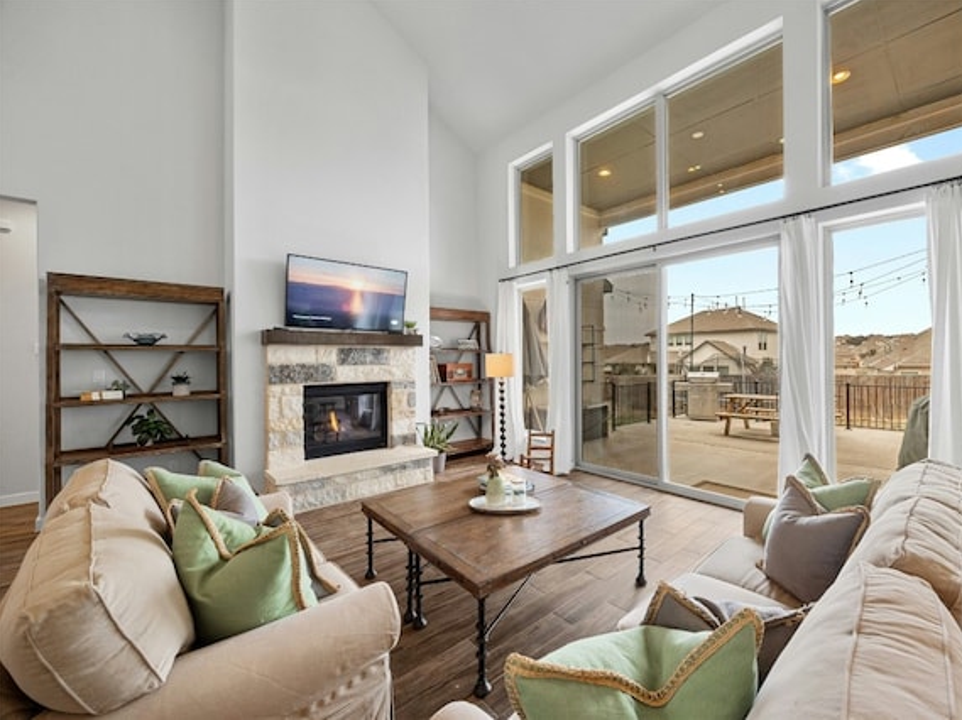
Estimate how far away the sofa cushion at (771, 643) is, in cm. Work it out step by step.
Edges: (701, 605), (812, 605)
Real span ≈ 24.4 cm
Span in the image = 812 - 701 = 111 px
Focal length ≈ 440 px
Depth = focal length · real span / span in the image = 440 · 24.4 / 111 = 96.7 cm
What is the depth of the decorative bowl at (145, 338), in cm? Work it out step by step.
Edges: (124, 337), (167, 337)
Real span ≈ 34.8 cm
Span in the image = 167 - 124 = 43 px
Depth = focal length · real span / span in the image = 440 · 34.8 / 43 = 356.1 cm
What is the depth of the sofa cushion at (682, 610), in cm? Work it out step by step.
Edges: (654, 591), (720, 625)
Real span ≈ 16.8 cm
Span in the image = √((720 - 654)² + (625 - 591)²) = 74 px
Depth = focal length · real span / span in the image = 440 · 16.8 / 74 = 99.9 cm
